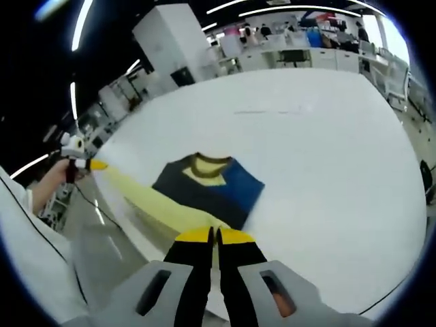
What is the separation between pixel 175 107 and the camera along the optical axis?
0.931m

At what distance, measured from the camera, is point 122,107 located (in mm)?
5263

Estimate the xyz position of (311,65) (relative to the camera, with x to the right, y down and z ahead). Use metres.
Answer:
(1.439, -1.488, 1.417)

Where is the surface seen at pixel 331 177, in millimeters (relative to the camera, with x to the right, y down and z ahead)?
(244, 28, 232)

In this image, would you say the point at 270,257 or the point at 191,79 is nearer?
the point at 270,257

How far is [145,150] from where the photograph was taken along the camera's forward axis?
64.9cm

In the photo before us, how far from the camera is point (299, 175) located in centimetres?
27.3

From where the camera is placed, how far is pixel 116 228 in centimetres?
37.7

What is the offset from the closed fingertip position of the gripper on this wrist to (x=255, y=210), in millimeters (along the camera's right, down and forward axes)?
(67, 36, 138)

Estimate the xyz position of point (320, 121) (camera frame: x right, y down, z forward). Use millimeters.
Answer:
(317, -129, 340)

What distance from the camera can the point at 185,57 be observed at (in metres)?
2.211

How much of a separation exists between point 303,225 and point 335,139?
0.249 meters

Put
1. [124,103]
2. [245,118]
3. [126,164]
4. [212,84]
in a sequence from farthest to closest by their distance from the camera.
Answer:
[124,103], [212,84], [126,164], [245,118]

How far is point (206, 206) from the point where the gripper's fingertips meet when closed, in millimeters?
184

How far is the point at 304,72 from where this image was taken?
0.619 m

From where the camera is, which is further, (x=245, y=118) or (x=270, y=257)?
(x=245, y=118)

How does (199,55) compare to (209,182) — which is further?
(199,55)

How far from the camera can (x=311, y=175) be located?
0.260 m

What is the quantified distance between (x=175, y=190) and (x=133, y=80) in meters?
7.216

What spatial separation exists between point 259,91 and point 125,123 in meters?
1.627

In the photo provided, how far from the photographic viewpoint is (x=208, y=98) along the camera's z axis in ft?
2.568

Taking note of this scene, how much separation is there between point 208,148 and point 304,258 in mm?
392

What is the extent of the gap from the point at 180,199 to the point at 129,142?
2.528 ft

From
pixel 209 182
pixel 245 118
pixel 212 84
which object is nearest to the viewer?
pixel 209 182

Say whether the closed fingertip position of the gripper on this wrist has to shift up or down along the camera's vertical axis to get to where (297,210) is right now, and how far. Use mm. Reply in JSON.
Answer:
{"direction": "down", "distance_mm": 30}

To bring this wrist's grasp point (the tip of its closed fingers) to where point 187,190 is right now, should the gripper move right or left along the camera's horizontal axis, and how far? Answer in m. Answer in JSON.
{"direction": "left", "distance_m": 0.082}

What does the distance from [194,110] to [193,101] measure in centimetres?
16.7
